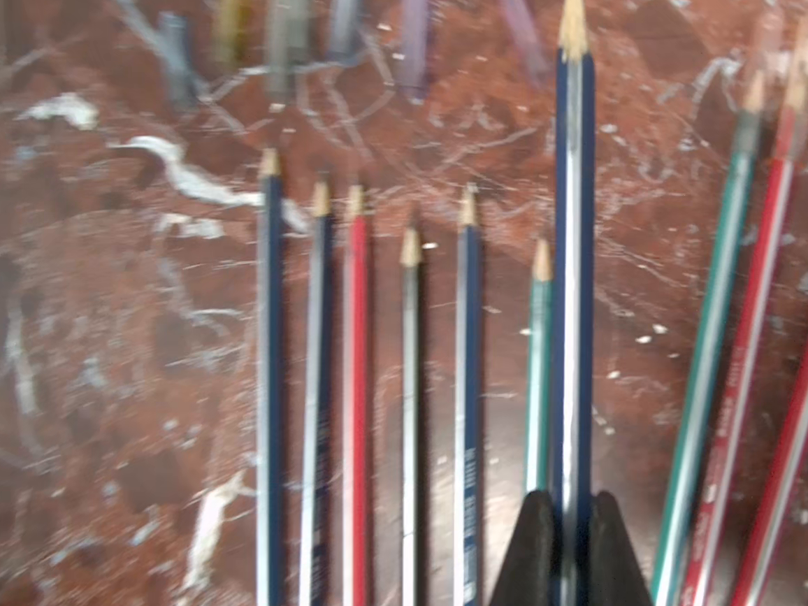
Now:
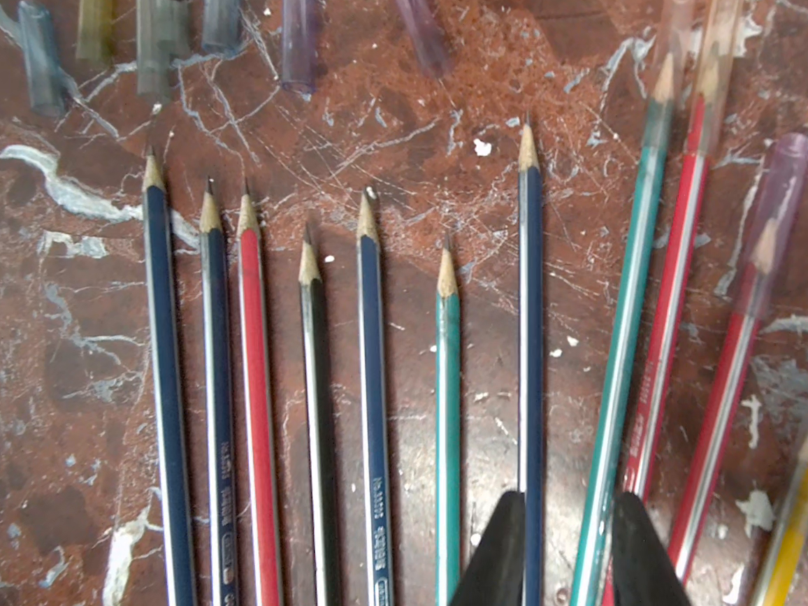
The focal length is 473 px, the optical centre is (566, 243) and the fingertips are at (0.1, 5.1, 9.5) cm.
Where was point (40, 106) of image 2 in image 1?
[171, 102]
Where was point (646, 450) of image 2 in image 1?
[735, 432]
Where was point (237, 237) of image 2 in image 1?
[345, 222]
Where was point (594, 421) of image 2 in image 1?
[680, 404]
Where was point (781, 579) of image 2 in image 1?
out of view
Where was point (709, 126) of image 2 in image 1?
[798, 135]
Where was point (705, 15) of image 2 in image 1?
[792, 39]
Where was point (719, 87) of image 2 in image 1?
[807, 101]
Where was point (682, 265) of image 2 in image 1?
[771, 261]
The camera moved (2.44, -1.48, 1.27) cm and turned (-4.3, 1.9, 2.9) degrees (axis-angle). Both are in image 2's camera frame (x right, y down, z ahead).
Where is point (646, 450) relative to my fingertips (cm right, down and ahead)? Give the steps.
Match in image 1: (735, 432)
Lens distortion: small
With the camera's turn undone = (735, 432) rotated by (4.3, -1.9, -2.9) degrees = (722, 382)
Disparity in x = 722 − 646 = 76 px
Pixels from centre = 722 − 566 = 156 px
Depth = (focal length × move right − pixels from centre × move ahead) / disparity = (473 × 2.44 − 156 × 1.27) / 76 = (1154.12 − 198.12) / 76 = 956 / 76 = 12.6 cm
Right of the camera ≈ 2.1 cm
Down from the camera ≈ 5.1 cm
Offset = (right, down, depth) − fingertips = (2.1, 5.1, 12.6) − (0.1, 5.1, 9.5) = (2.0, 0.0, 3.1) cm
Between the fingers? no
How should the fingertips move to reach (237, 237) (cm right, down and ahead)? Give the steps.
Match in image 1: (345, 222)
Lens distortion: small
With the camera's turn undone = (345, 222) rotated by (4.3, -1.9, -2.9) degrees = (323, 198)
Disparity in x = 323 − 237 = 86 px
Pixels from centre = 323 − 566 = -243 px
Depth = (focal length × move right − pixels from centre × move ahead) / disparity = (473 × 2.44 − (-243) × 1.27) / 86 = (1154.12 − (-308.61)) / 86 = 1462.73 / 86 = 17.0 cm
Right of the camera = (x − centre x) × depth / focal length = (237 − 566) × 17.0 / 473 = -11.8 cm
Down from the camera = (y − centre y) × depth / focal length = (237 − 243) × 17.0 / 473 = -0.2 cm
Offset = (right, down, depth) − fingertips = (-11.8, -0.2, 17.0) − (0.1, 5.1, 9.5) = (-11.9, -5.3, 7.5) cm
Between the fingers? no
